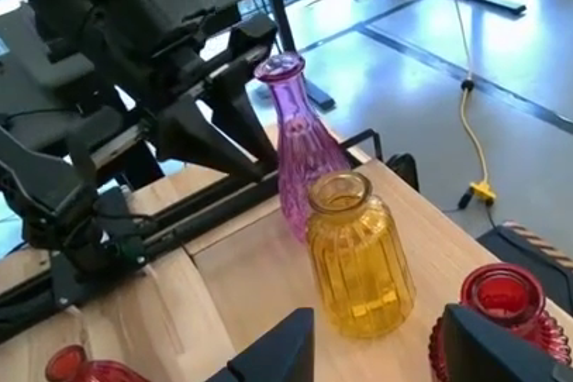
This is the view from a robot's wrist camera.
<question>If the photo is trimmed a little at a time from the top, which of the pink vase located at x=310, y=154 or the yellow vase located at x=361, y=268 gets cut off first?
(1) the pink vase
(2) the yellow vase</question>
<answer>1</answer>
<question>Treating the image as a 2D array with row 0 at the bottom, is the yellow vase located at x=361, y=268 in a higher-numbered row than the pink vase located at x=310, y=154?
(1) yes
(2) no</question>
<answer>2</answer>
